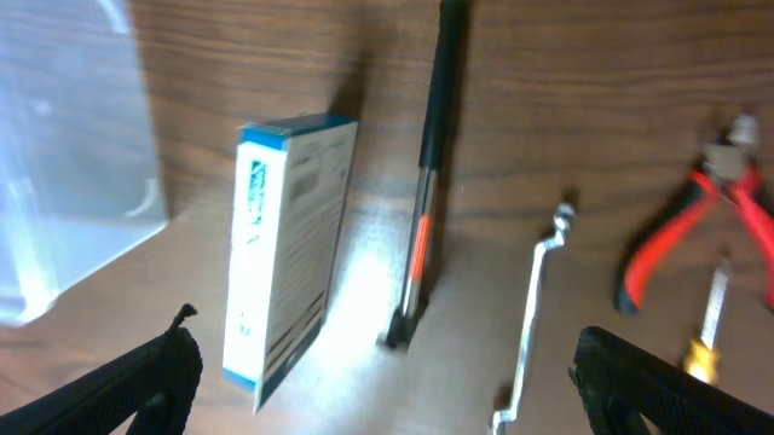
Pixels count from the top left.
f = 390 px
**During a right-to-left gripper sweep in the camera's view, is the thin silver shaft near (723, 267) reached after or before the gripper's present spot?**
before

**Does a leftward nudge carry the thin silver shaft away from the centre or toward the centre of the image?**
toward the centre

